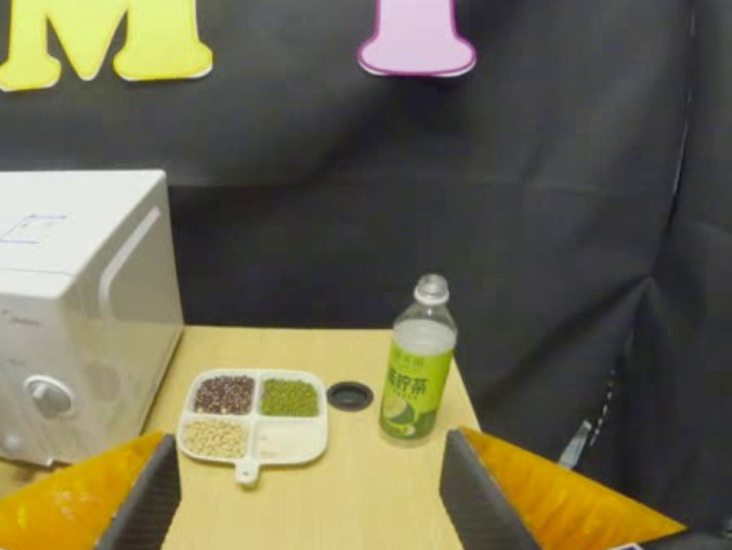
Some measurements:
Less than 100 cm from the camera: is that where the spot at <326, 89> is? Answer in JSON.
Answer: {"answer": true}
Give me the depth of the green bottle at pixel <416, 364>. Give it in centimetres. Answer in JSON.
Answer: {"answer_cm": 49.7}
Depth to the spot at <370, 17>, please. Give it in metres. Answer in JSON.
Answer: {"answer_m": 0.669}
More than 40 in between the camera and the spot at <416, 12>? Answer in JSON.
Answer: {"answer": false}
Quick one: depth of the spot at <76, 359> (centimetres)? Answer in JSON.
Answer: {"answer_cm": 37.5}
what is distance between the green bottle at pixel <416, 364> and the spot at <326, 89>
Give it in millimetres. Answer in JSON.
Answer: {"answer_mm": 459}
